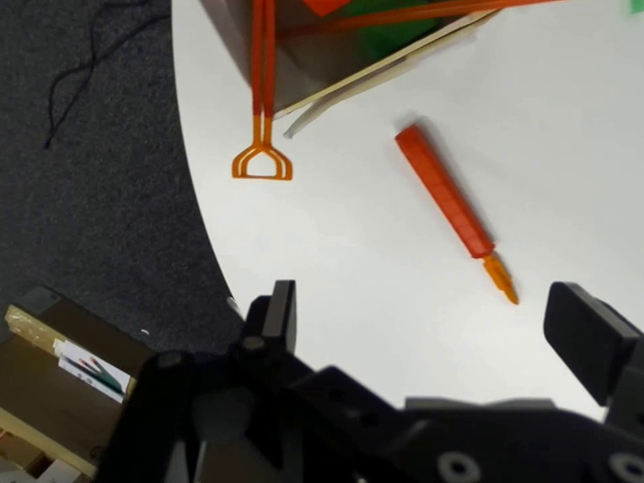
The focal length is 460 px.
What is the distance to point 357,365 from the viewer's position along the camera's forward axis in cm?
53.0

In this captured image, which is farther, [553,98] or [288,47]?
[288,47]

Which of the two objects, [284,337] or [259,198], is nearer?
[284,337]

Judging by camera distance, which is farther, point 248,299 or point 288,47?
point 248,299

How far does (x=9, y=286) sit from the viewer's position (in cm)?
191.3

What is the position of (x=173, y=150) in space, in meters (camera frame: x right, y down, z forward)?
(-0.437, -0.268, 1.359)

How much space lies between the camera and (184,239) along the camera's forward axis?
58.98 inches

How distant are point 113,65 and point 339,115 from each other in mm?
1140

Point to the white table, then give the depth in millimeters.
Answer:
(369, 336), 506 millimeters

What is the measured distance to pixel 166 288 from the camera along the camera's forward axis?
162.8cm

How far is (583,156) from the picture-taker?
363 mm

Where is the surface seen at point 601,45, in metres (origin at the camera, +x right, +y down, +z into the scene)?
(0.202, -0.142, 0.328)

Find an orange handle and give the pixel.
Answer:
[263, 161]

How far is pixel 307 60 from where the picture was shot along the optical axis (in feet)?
1.294

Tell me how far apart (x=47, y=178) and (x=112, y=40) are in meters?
0.576

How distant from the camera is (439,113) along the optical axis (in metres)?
0.383

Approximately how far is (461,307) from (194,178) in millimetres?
304

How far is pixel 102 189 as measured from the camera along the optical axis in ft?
4.972

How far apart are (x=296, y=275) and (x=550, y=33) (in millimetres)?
319
